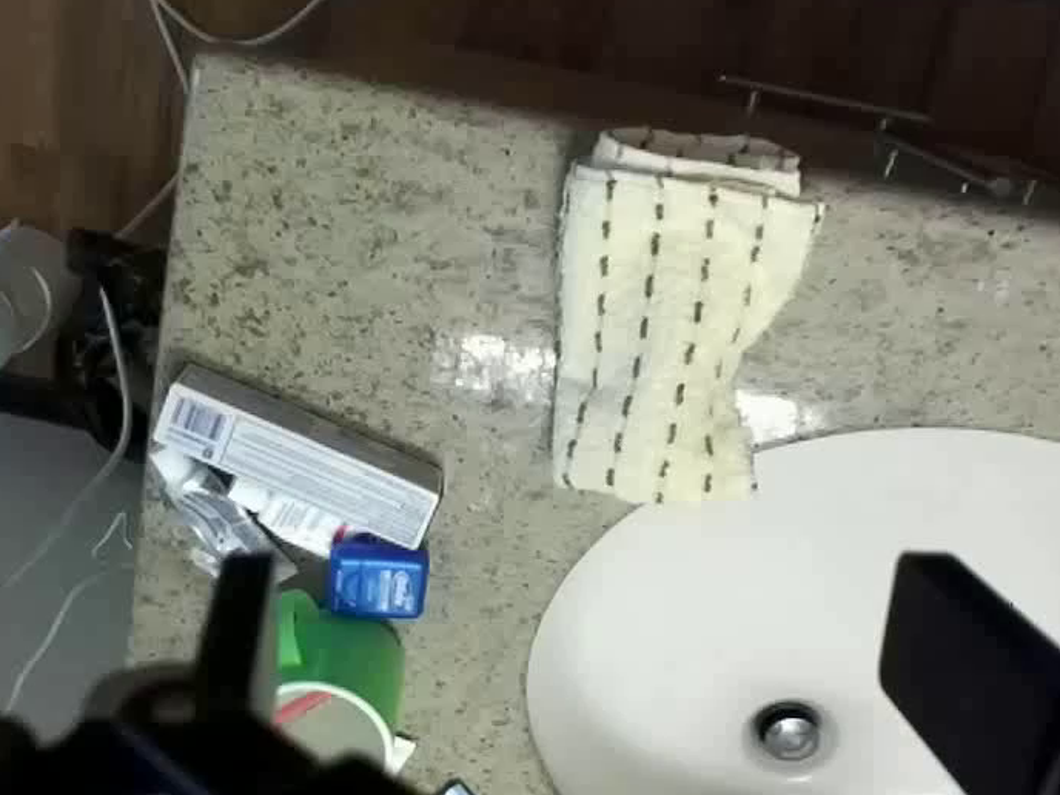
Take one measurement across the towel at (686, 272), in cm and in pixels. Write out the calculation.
True span ≈ 17.2 cm
Edge pixels: (667, 501), (699, 135)
Apparent span = √((699 - 667)² + (501 - 135)²) = 367 px
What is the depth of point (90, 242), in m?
1.210
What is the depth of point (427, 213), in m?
0.529
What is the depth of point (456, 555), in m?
0.593
